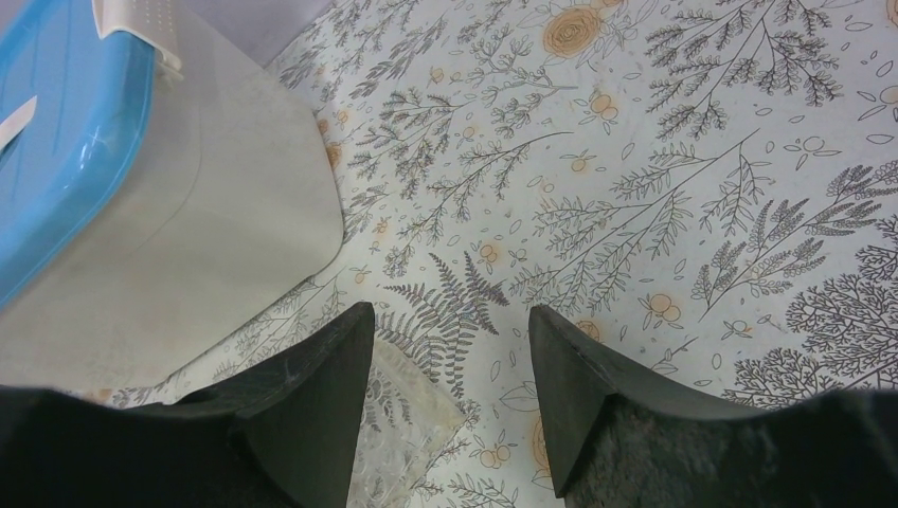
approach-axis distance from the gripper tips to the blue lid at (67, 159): 8.2 centimeters
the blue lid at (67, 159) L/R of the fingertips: left
